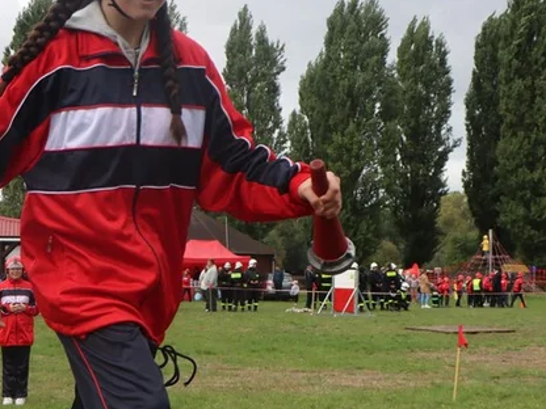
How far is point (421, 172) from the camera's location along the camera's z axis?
2369 inches

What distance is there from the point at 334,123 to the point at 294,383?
41580 mm

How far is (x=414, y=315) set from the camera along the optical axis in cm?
3696

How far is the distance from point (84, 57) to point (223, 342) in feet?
65.4

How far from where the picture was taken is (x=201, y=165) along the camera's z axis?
362 cm

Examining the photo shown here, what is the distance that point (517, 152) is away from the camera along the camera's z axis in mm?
58932

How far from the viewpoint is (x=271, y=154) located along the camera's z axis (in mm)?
3589

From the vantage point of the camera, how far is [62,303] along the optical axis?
328 centimetres

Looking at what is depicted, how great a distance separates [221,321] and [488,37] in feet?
122

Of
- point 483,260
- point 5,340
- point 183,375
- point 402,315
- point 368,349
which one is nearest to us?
point 5,340

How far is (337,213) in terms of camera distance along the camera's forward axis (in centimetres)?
351

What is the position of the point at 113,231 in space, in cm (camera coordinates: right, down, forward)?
(-50, 8, 327)

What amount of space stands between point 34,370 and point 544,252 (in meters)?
47.0

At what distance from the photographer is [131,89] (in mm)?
3362

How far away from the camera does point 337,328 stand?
28.6m

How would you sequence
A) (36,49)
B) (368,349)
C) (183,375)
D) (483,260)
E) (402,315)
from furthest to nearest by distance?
(483,260) → (402,315) → (368,349) → (183,375) → (36,49)

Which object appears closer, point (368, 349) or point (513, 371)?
point (513, 371)

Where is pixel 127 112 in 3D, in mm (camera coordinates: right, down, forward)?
(-461, -294, 3340)

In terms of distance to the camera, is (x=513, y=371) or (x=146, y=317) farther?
(x=513, y=371)

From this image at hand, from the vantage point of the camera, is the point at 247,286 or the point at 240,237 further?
the point at 240,237

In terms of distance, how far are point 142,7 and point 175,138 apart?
0.43 m

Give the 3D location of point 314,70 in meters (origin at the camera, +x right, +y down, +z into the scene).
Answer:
(2.14, -7.17, 57.41)

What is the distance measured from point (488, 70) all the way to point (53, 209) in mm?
61027
